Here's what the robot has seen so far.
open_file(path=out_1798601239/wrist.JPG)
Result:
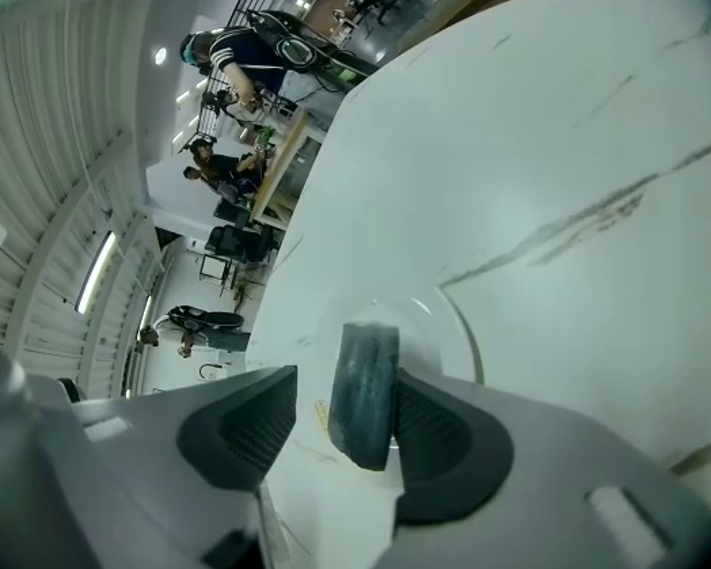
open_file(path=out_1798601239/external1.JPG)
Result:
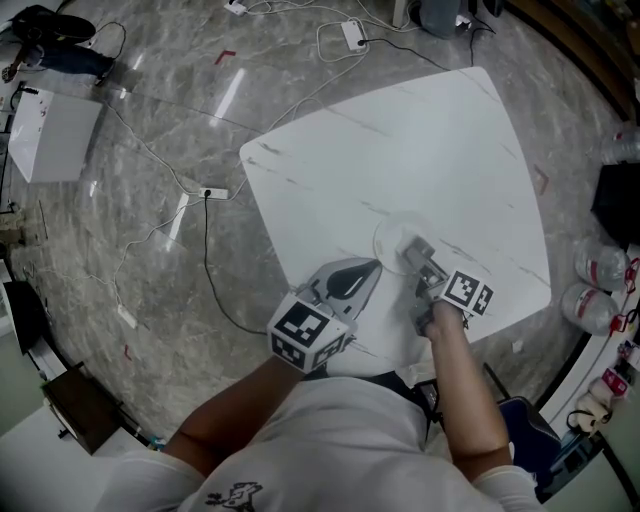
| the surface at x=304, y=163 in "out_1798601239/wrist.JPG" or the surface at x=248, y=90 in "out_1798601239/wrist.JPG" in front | The surface at x=248, y=90 in "out_1798601239/wrist.JPG" |
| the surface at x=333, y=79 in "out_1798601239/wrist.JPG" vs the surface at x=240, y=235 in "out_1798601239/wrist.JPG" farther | The surface at x=240, y=235 in "out_1798601239/wrist.JPG" |
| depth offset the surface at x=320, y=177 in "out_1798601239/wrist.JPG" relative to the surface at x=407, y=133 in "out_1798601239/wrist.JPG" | 7 inches |
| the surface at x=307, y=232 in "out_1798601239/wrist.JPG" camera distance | 13 inches |
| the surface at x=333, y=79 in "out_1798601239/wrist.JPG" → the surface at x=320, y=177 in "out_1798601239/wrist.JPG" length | 36 inches |
